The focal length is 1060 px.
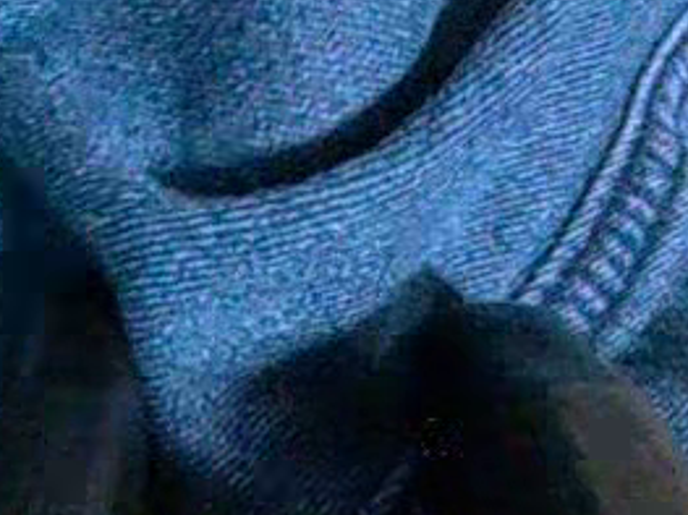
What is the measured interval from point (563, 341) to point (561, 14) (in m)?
0.04

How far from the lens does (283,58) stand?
89mm

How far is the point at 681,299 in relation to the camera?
4.45 inches

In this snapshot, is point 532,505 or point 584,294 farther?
point 584,294

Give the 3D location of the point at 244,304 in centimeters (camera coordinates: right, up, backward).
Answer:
(-0.8, -0.4, -8.3)

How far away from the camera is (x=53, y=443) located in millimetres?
69

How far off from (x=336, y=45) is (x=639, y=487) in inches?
1.73

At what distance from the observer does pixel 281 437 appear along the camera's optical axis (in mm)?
86

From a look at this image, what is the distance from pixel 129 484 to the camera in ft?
0.24

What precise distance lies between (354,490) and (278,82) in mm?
35

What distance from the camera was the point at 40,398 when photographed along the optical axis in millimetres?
75

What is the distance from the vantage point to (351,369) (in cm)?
8.9

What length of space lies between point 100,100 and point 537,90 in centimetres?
4.3

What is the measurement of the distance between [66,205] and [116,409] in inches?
0.72

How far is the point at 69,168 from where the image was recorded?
0.08 m

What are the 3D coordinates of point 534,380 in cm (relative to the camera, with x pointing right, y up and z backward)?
(1.4, -0.9, -8.0)

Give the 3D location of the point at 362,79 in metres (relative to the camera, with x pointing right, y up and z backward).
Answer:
(0.001, 0.016, -0.093)

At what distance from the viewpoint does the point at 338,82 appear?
9.2cm
